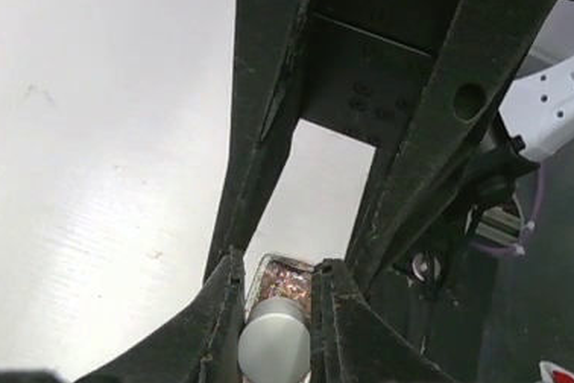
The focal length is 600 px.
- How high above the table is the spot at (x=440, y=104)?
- 0.393 m.
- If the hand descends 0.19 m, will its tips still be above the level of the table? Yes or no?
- Yes.
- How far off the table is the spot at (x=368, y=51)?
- 0.370 m.
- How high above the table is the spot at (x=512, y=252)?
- 0.000 m.
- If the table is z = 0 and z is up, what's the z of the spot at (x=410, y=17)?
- 0.389 m.
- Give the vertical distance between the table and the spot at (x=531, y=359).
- 0.000 m.
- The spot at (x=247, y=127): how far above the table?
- 0.364 m.
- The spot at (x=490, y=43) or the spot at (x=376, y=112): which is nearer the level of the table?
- The spot at (x=376, y=112).
